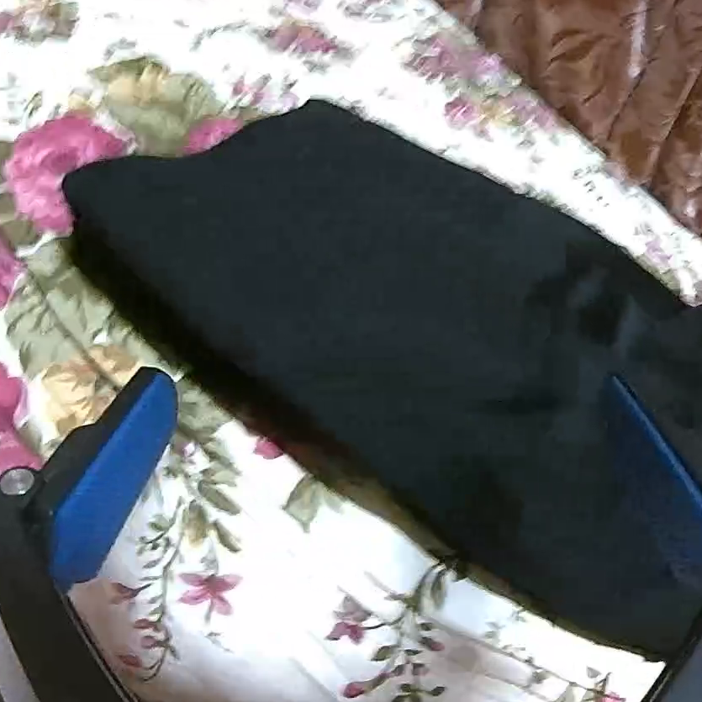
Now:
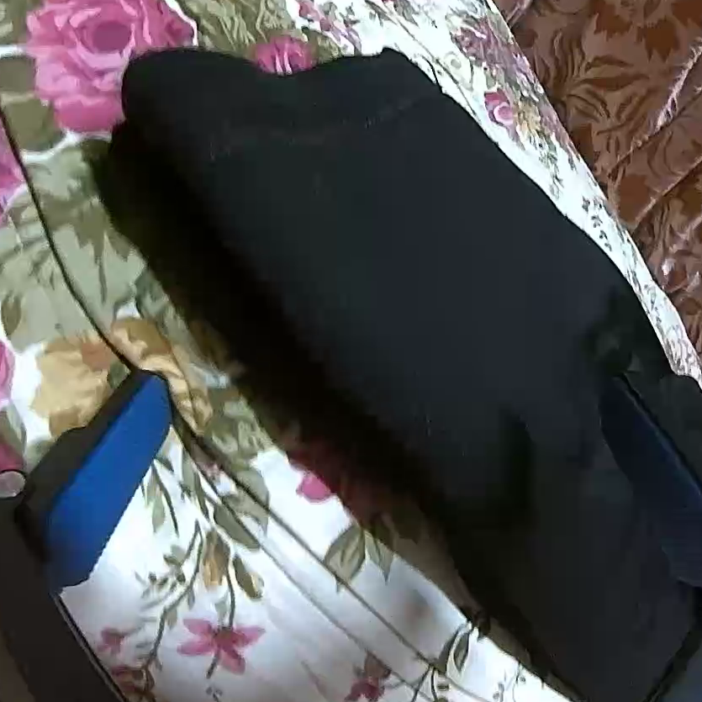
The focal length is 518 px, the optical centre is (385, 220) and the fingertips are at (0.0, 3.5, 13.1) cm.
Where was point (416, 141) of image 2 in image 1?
[330, 170]
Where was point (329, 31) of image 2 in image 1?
[261, 102]
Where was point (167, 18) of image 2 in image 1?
[104, 139]
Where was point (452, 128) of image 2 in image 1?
[368, 148]
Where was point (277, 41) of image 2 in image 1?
[206, 127]
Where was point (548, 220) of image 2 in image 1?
[489, 203]
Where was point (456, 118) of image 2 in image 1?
[372, 138]
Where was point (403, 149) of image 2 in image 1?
[318, 180]
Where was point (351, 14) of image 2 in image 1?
[287, 79]
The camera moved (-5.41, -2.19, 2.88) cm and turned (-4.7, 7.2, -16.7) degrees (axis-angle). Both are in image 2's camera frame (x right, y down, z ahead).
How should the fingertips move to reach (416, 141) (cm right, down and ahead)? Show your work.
Match in image 1: (330, 170)
Lens distortion: small
With the camera's turn undone = (330, 170) rotated by (4.7, -7.2, 16.7) degrees = (286, 102)
Parallax in x = 286 - 416 = -130 px
Pixels from centre = 286 - 385 = -99 px
Depth = (focal length * move right - pixels from centre * move ahead) / parallax = (518 * (-5.41) - (-99) * 2.88) / (-130) = (-2802.38 - (-285.12)) / (-130) = -2517.26 / (-130) = 19.4 cm
Right of the camera = (x - centre x) * depth / focal length = (416 - 385) * 19.4 / 518 = 1.2 cm
Down from the camera = (y - centre y) * depth / focal length = (141 - 220) * 19.4 / 518 = -3.0 cm
From the fingertips = (right, down, depth) - fingertips = (1.2, -3.0, 19.4) - (0.0, 3.5, 13.1) = (1.2, -6.5, 6.3) cm
Would closing now pinch that exact spot? no
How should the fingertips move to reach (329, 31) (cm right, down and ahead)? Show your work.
Match in image 1: (261, 102)
Lens distortion: small
With the camera's turn undone = (261, 102) rotated by (4.7, -7.2, 16.7) degrees = (235, 9)
Parallax in x = 235 - 329 = -94 px
Pixels from centre = 235 - 385 = -150 px
Depth = (focal length * move right - pixels from centre * move ahead) / parallax = (518 * (-5.41) - (-150) * 2.88) / (-94) = (-2802.38 - (-432)) / (-94) = -2370.38 / (-94) = 25.2 cm
Right of the camera ≈ -2.9 cm
Down from the camera ≈ -9.7 cm
From the fingertips = (right, down, depth) - fingertips = (-2.9, -9.7, 25.2) - (0.0, 3.5, 13.1) = (-2.9, -13.2, 12.1) cm
Would closing now pinch that exact spot? no
